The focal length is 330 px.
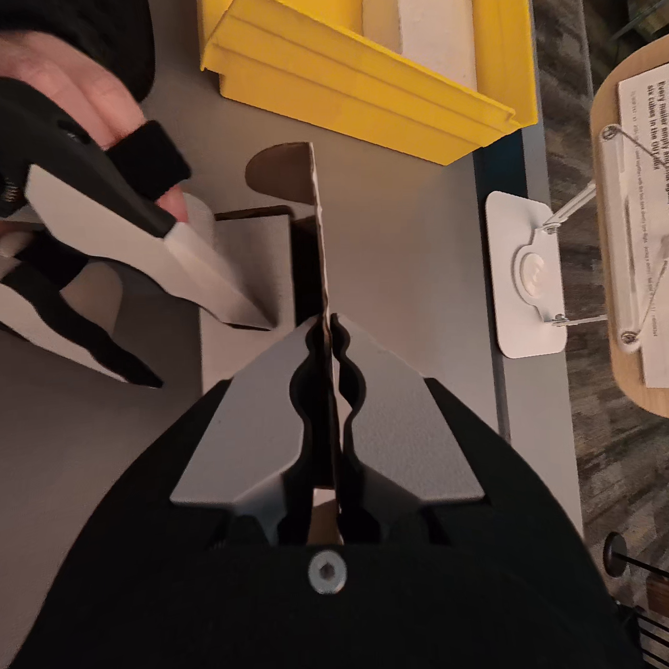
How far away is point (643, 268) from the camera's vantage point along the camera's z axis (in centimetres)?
30.1

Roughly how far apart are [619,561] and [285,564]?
2795 millimetres

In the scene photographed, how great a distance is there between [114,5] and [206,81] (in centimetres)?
6.5

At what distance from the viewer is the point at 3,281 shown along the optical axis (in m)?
0.134

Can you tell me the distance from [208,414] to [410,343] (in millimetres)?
295

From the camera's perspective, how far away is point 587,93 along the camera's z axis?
232.2cm

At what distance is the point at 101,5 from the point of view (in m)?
0.224

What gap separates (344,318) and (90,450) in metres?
0.201

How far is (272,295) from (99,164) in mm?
82

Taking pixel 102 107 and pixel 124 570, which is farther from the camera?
pixel 102 107

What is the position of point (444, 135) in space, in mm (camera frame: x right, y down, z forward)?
(110, -200, 337)

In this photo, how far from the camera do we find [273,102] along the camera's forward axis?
28.4 centimetres

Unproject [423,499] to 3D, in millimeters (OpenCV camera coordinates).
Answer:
(18, 33, 63)

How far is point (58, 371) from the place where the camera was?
20.7 centimetres

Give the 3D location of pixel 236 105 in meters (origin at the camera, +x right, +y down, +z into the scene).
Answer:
(-0.084, -0.194, 0.283)

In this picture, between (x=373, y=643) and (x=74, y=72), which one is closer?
(x=373, y=643)

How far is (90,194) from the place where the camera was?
4.27 inches

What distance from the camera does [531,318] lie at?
18.20 inches

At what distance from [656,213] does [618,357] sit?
133 millimetres

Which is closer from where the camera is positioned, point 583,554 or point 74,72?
point 583,554

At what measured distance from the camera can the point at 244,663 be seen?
1.57 inches
